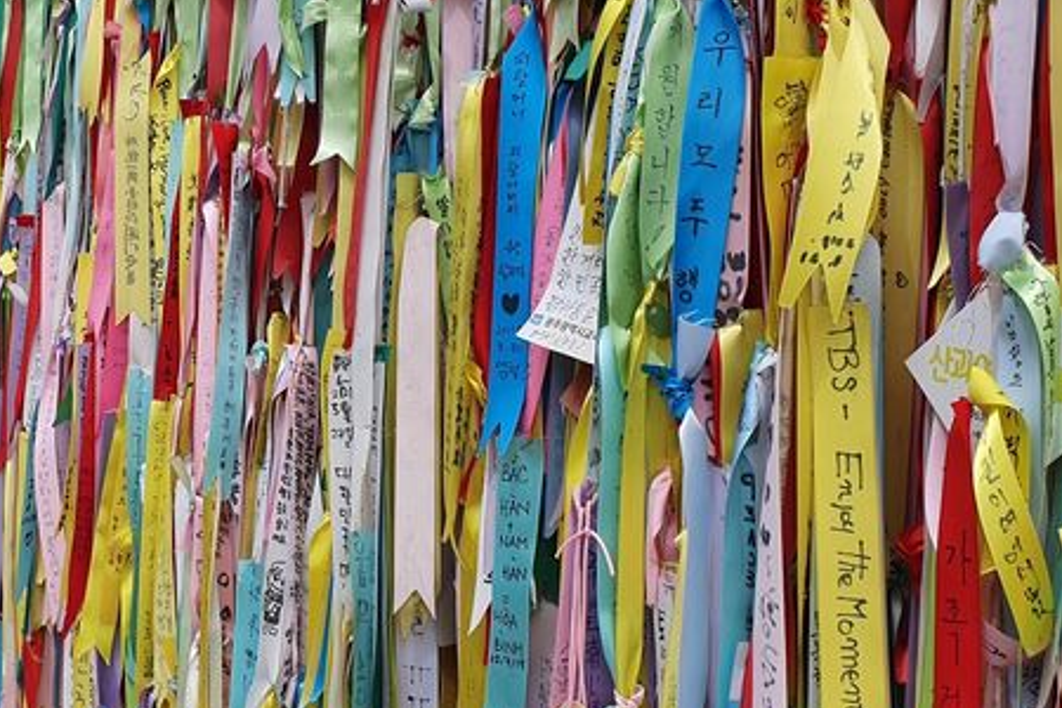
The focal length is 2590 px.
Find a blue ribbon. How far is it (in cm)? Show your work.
Pixel: (515, 225)
Edge pixels: (501, 437), (534, 17)
Span in the image = sqrt((534 - 501)^2 + (437 - 17)^2) = 421 px
Actual span: about 36.0 cm
Depth = focal length * actual span / span in the image = 2590 * 36.0 / 421 = 221.5 cm
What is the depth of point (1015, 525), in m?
2.02
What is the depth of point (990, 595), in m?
2.04
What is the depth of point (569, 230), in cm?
217.9
